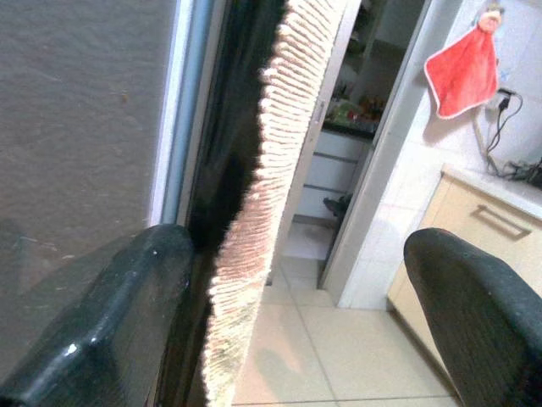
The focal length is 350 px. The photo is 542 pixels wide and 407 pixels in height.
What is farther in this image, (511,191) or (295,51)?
(511,191)

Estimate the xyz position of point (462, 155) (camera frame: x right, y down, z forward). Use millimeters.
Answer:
(720, -185, 1299)

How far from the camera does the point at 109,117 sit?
8.5 centimetres

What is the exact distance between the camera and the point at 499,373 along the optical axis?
0.063 m

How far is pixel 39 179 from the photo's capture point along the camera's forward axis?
0.288 ft

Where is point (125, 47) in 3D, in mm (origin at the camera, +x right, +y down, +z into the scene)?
(-34, -36, 79)

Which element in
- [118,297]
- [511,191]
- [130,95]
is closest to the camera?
[118,297]

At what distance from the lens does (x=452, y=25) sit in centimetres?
108.1

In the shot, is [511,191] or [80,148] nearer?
[80,148]

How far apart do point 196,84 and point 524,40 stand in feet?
4.571

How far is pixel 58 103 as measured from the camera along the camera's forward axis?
0.080m

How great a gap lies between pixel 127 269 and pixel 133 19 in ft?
0.180

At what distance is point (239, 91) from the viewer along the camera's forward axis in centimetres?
8.2

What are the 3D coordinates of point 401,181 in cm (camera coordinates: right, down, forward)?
(50.2, -9.1, 133.8)

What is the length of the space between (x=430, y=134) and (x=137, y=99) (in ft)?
4.425

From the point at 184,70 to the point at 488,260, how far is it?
8.2cm

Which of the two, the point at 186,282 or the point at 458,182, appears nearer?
the point at 186,282

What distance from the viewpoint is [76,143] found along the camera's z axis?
0.086 m

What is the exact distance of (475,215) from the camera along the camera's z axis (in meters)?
1.192

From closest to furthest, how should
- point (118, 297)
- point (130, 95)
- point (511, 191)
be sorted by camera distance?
1. point (118, 297)
2. point (130, 95)
3. point (511, 191)

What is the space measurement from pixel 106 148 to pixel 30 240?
35 millimetres

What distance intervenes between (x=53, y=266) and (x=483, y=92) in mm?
1311

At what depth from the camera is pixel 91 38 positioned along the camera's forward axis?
0.076m
